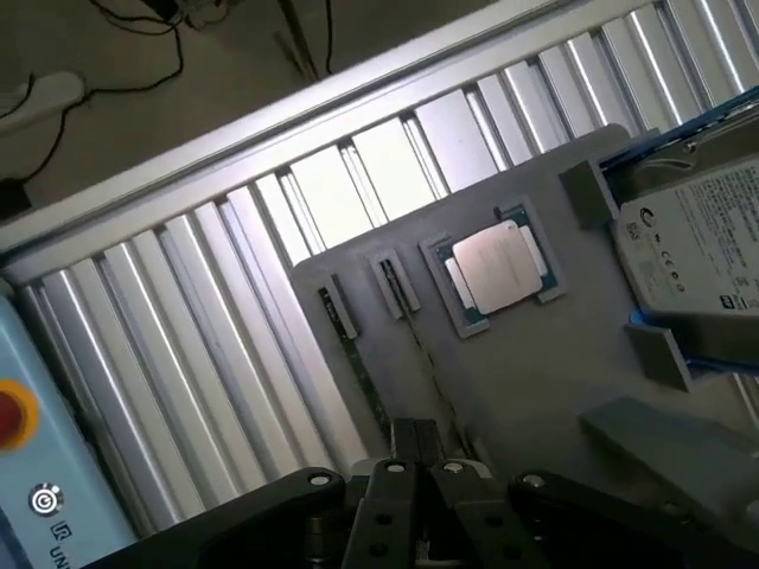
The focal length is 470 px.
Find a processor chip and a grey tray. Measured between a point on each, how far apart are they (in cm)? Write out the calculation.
Processor chip: at (498, 267), depth: about 24.9 cm
Grey tray: at (533, 381), depth: about 26.3 cm
Difference across the image: about 6.8 cm
Depth difference = 26.3 - 24.9 = 1.4 cm
Total distance = sqrt(difference across the image^2 + depth difference^2) = sqrt(6.8^2 + 1.4^2) = 6.9 cm
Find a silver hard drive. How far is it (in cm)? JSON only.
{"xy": [700, 248], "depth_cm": 19.3}
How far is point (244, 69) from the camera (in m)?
1.124
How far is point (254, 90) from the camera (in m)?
1.123
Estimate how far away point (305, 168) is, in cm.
27.1
